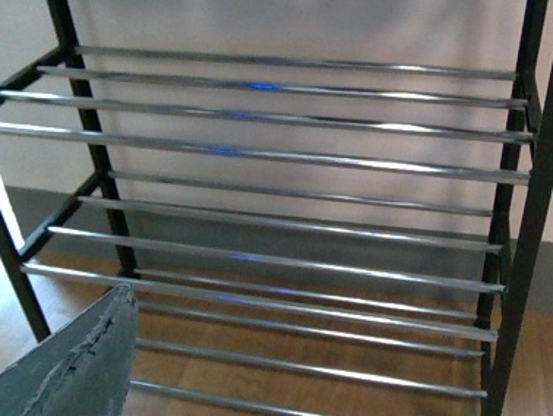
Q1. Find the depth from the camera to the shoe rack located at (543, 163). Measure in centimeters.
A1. The depth is 39cm.

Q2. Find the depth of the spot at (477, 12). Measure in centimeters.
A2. The depth is 56cm.

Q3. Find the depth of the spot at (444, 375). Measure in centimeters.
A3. The depth is 72cm.

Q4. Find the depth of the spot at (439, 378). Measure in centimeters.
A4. The depth is 71cm.

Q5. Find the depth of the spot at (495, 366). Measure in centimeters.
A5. The depth is 55cm.

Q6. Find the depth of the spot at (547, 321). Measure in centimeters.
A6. The depth is 78cm.

